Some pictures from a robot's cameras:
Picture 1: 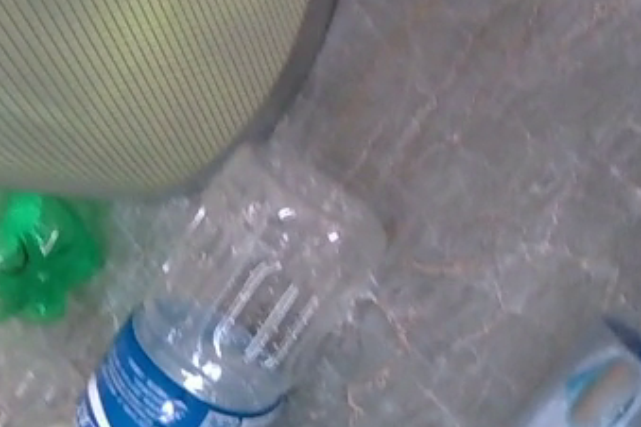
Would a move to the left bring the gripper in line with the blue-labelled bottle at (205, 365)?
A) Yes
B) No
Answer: A) Yes
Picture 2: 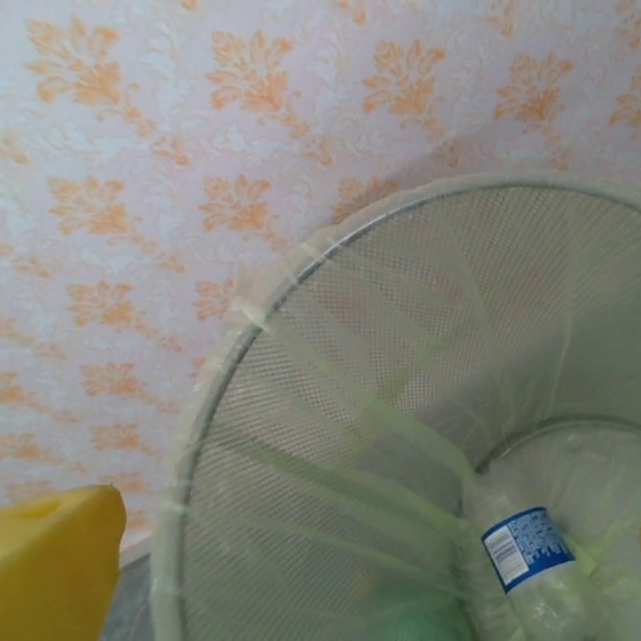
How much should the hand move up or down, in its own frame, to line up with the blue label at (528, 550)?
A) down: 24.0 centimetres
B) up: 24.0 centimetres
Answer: A) down: 24.0 centimetres
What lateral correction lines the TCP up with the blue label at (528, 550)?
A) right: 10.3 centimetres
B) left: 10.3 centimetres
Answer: A) right: 10.3 centimetres
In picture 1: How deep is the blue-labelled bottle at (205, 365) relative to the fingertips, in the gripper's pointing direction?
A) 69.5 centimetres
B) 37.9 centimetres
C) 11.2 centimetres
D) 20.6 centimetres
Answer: C) 11.2 centimetres
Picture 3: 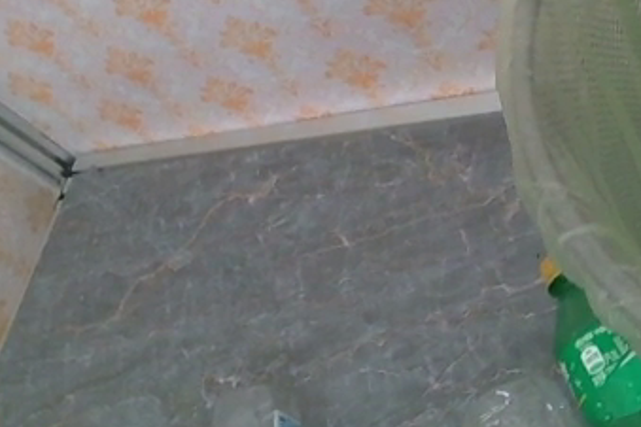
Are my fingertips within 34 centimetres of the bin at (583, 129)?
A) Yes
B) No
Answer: A) Yes
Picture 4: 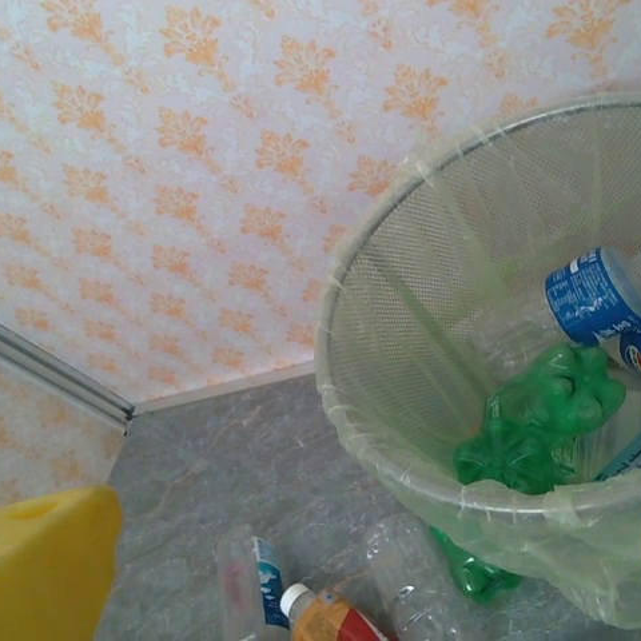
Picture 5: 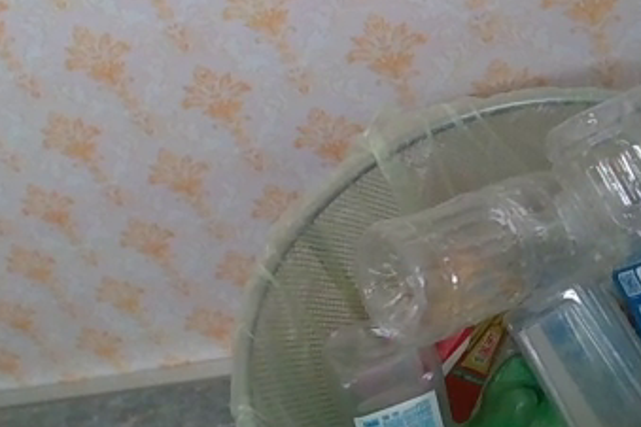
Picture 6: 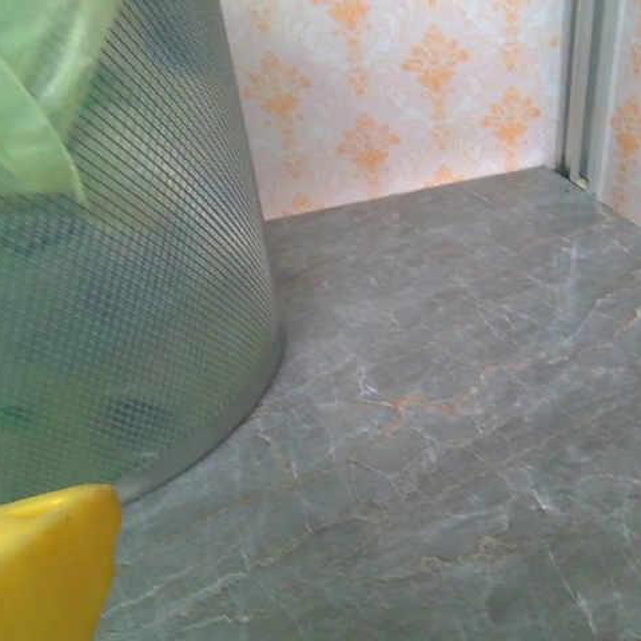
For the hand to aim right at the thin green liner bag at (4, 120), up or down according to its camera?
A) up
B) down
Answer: A) up
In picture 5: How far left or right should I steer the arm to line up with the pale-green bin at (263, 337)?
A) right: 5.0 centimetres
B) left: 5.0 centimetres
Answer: B) left: 5.0 centimetres
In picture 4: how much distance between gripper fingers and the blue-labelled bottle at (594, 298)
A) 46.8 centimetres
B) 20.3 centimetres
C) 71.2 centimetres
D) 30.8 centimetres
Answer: D) 30.8 centimetres
